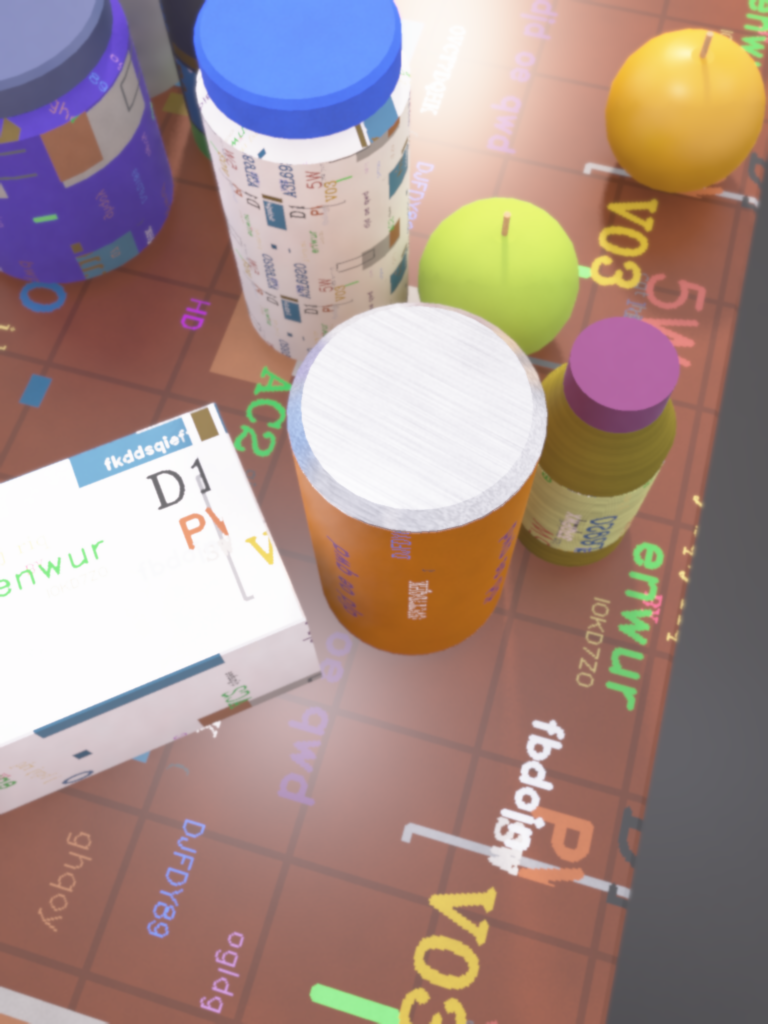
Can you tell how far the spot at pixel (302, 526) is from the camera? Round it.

0.38m

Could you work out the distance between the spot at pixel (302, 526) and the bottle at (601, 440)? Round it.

0.13m

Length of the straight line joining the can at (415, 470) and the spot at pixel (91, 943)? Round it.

0.19m

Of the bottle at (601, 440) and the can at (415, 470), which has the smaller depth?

the can

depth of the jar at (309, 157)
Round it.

0.29m

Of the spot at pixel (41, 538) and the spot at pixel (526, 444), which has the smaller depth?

the spot at pixel (526, 444)

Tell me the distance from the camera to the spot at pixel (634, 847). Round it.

0.33m

